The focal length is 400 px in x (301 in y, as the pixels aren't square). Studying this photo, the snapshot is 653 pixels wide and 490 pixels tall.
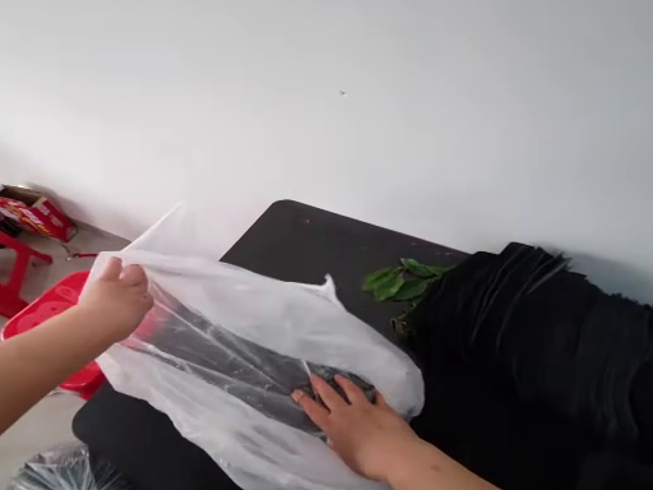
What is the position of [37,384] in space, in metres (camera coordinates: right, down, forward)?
(-0.213, 0.140, 0.254)

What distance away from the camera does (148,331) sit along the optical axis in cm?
50.5

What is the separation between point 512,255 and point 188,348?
1.537 feet

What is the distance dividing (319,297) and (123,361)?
23.2 centimetres

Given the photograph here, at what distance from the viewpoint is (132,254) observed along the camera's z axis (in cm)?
46.4

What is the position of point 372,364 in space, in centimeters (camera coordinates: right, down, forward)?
(4.6, 17.5, 47.3)

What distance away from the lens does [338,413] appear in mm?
483

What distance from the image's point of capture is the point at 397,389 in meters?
0.495

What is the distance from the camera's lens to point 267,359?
0.548 meters

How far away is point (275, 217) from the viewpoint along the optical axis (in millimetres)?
728

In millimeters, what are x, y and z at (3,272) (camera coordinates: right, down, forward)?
(-1169, 132, 1229)

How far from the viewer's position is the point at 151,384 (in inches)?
15.22

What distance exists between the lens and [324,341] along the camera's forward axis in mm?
457

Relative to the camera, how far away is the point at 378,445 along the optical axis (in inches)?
16.26
